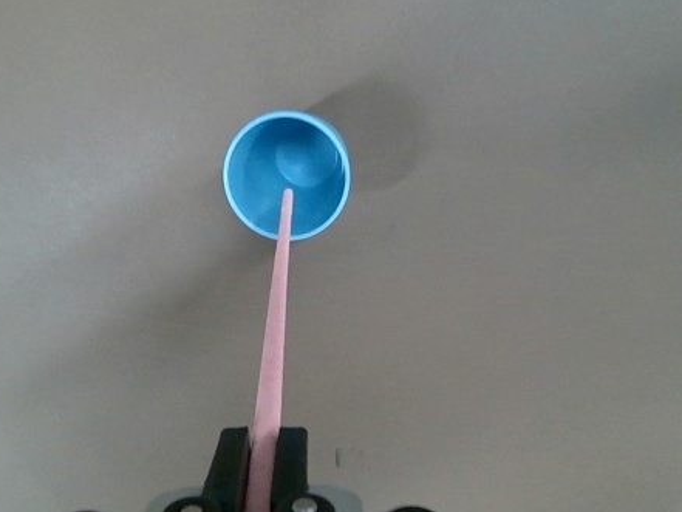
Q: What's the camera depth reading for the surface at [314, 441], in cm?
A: 54.4 centimetres
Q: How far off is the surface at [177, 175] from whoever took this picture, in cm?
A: 47.8 centimetres
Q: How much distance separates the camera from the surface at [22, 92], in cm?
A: 46.6 centimetres
